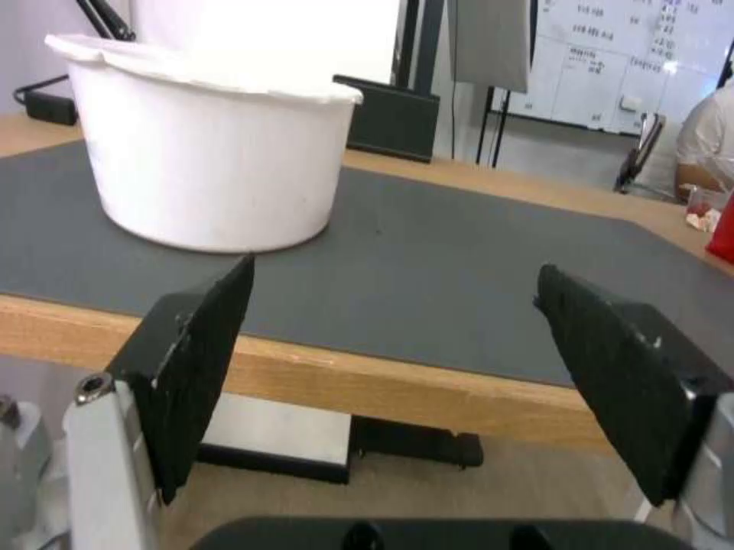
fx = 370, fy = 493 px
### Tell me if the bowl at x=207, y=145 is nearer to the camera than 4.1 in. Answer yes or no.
No.

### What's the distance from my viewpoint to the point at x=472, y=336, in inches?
About 9.6 in.

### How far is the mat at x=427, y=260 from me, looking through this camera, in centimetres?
About 32.8 cm.

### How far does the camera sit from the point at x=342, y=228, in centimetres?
About 35.5 cm.

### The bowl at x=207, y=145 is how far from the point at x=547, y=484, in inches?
About 54.8 in.

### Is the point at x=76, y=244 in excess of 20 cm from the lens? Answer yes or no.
Yes.

